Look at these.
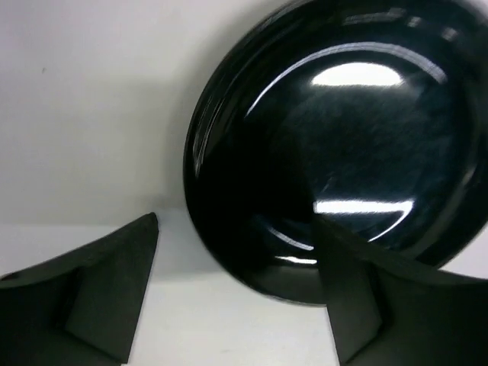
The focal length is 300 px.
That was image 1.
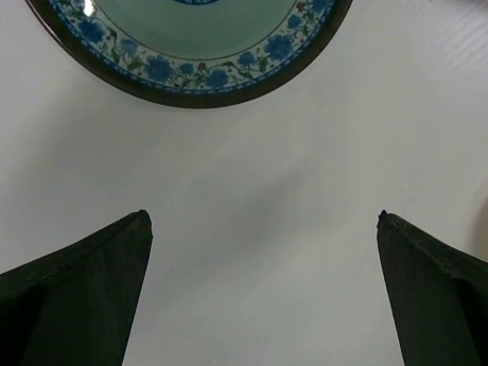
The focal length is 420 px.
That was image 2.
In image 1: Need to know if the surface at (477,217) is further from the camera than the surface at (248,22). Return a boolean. True
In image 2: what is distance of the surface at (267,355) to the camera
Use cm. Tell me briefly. Approximately 32.1 centimeters.
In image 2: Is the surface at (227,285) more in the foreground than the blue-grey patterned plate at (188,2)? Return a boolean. False
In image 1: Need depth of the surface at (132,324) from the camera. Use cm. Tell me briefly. Approximately 11.7 centimeters.
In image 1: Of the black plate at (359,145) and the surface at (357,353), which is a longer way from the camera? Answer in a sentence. The farther one is the black plate at (359,145).
